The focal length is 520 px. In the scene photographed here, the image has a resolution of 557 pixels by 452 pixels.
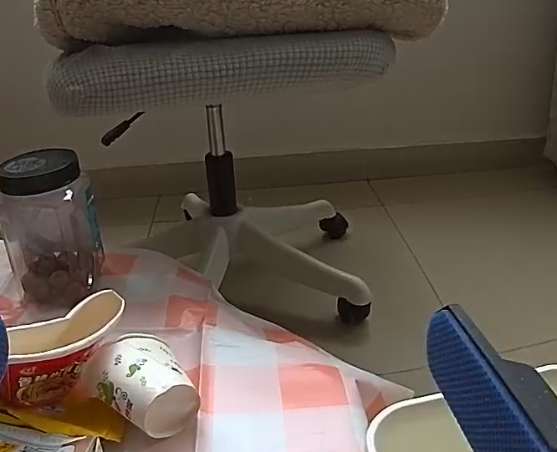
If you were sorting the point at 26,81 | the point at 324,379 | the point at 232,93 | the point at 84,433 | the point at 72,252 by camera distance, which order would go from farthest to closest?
the point at 26,81 → the point at 232,93 → the point at 72,252 → the point at 324,379 → the point at 84,433

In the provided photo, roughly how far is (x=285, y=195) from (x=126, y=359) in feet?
3.425

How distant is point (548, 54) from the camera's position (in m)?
1.364

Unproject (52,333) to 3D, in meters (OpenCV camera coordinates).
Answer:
(-0.174, 0.088, 0.372)

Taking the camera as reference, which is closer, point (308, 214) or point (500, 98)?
point (308, 214)

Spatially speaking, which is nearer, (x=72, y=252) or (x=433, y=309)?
(x=72, y=252)

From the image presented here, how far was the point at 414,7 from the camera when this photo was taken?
2.084 ft

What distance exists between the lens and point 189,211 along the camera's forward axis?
46.91 inches

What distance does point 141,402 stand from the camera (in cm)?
36.1

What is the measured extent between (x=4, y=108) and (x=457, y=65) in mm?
1294

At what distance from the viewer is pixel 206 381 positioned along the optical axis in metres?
0.438

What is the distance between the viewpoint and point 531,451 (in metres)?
0.074

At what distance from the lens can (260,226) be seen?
3.341 feet

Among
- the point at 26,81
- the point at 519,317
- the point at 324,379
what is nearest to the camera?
the point at 324,379

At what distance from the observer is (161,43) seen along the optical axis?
1.929 ft

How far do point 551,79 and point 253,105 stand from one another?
36.73 inches

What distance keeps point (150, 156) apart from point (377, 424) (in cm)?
116.0

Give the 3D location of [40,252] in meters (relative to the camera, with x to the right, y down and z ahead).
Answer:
(-0.252, 0.033, 0.510)

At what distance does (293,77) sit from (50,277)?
1.211 feet

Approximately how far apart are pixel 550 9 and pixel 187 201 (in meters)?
1.201

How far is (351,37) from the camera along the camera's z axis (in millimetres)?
626

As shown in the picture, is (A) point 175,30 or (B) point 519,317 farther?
(B) point 519,317

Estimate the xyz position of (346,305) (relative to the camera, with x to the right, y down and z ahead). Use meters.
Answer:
(0.121, 0.141, 0.901)
